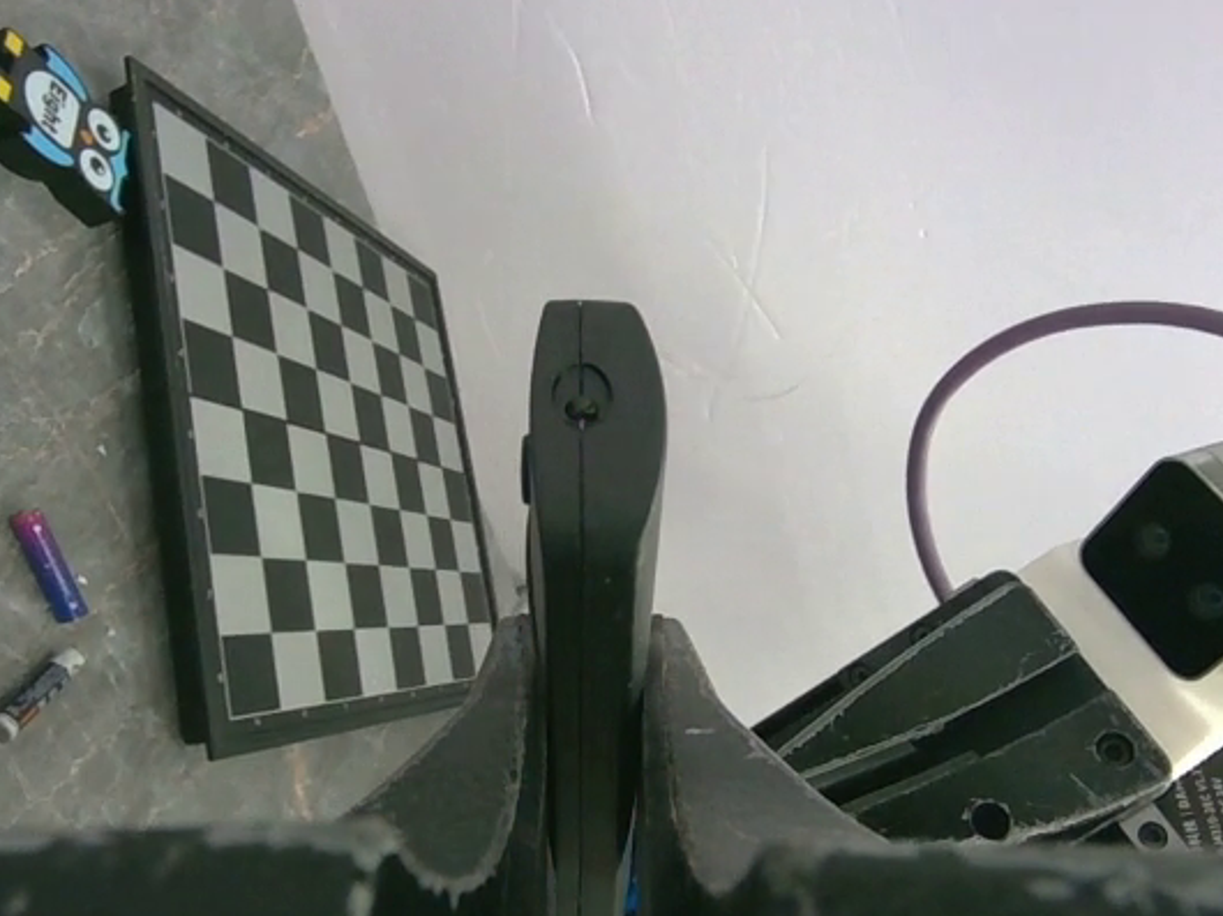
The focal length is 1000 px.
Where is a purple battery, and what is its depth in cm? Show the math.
Position in the image: (28, 522)
Edges: (23, 510), (75, 618)
Size in the image = sqrt((75 - 23)**2 + (618 - 510)**2) = 120 px
Real size ~ 4.3 cm
Distance from the camera = focal length * real size / size in the image = 1000 * 4.3 / 120 = 35.8 cm
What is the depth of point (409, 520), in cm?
61.1
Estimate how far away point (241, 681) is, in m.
0.430
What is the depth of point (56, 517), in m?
0.378
